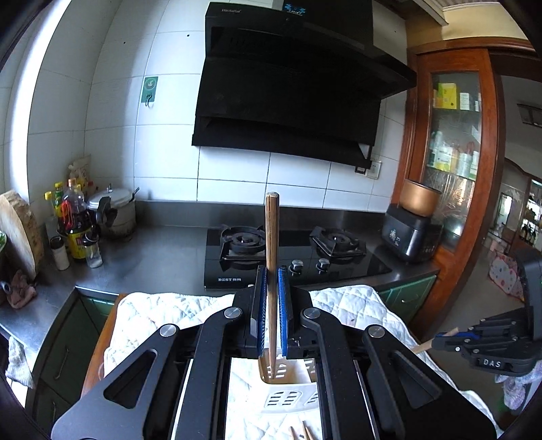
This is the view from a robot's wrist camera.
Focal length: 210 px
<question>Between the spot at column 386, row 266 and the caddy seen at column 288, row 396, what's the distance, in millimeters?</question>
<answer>roughly 774 mm</answer>
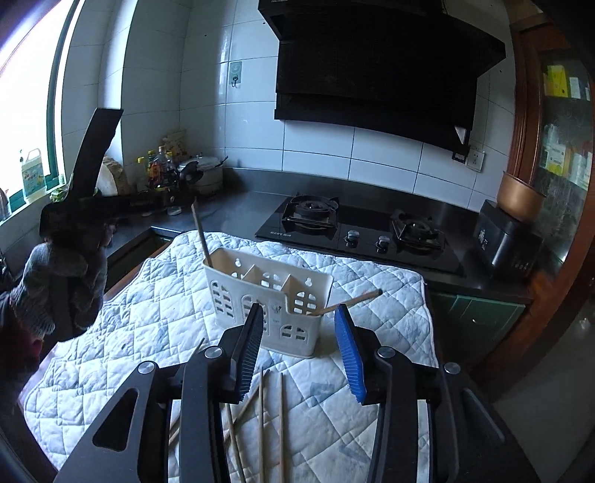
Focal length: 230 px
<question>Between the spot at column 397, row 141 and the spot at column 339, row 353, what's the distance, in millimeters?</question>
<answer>roughly 932 mm</answer>
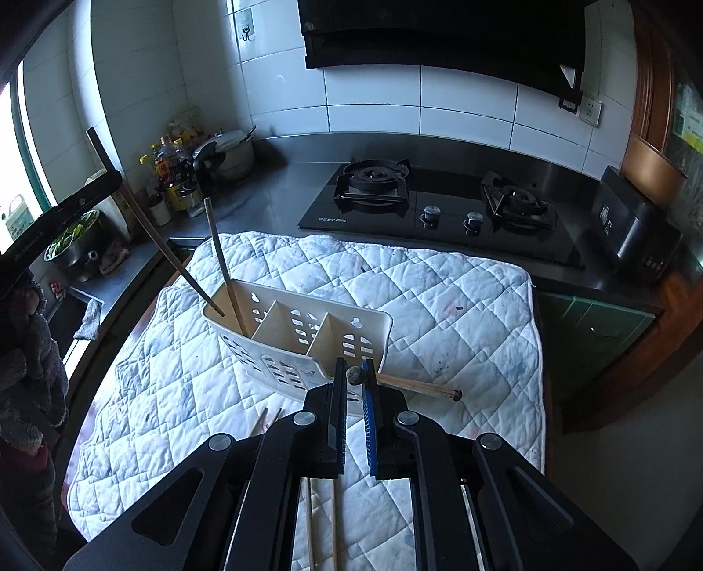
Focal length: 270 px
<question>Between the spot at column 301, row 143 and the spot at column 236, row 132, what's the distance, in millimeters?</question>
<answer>roughly 258 mm</answer>
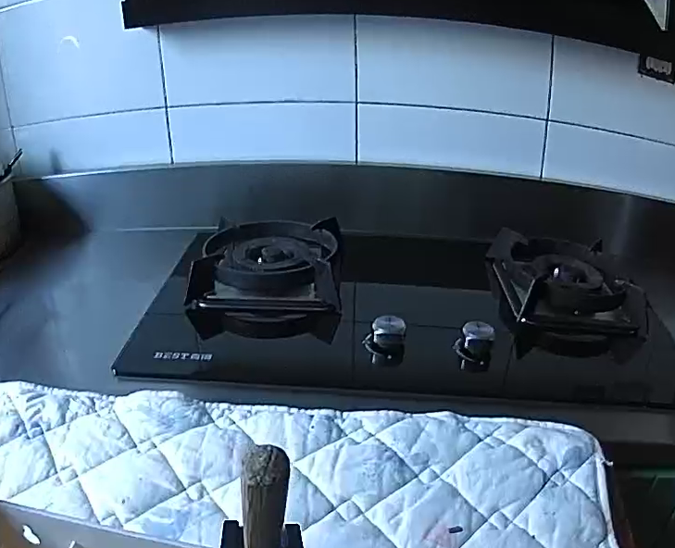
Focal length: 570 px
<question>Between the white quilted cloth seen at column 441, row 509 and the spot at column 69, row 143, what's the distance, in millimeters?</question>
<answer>roughly 922 mm</answer>
